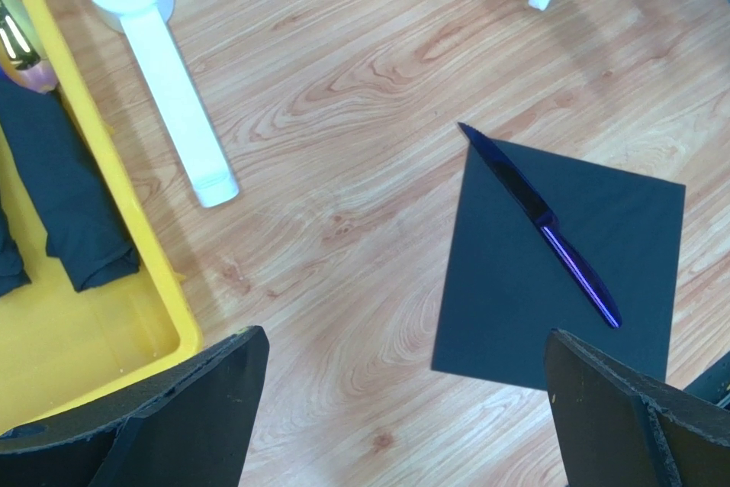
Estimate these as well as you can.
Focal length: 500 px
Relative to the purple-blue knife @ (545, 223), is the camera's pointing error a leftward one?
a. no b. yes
b.
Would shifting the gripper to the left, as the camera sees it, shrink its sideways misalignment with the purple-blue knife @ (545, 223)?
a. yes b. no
b.
